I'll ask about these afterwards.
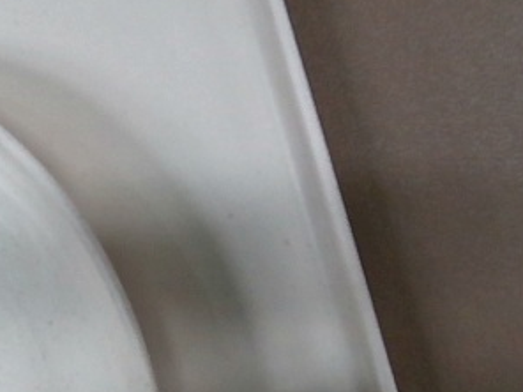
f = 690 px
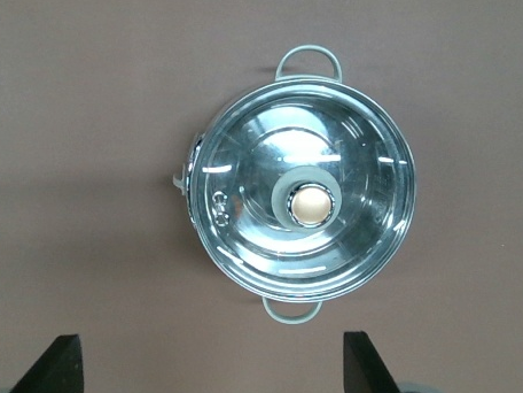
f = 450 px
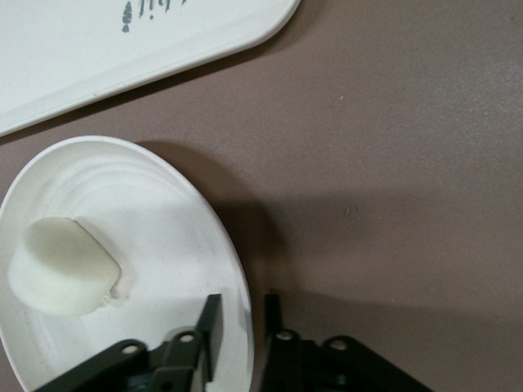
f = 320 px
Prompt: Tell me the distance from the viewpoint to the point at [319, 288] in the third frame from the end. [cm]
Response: 15.3

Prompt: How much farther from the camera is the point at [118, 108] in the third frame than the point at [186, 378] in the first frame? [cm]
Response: 3.2

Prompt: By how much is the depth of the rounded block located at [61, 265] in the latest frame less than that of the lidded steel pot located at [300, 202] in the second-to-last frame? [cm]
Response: 25.9

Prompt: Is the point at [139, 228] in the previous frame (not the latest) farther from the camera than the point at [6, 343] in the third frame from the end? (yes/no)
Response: Yes

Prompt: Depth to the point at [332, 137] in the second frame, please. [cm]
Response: 57.0

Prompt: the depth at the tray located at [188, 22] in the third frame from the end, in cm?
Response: 15.6

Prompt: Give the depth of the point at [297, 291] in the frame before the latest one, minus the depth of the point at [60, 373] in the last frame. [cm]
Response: 28.9

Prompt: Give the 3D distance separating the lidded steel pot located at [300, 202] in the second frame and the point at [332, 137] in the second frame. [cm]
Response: 17.5

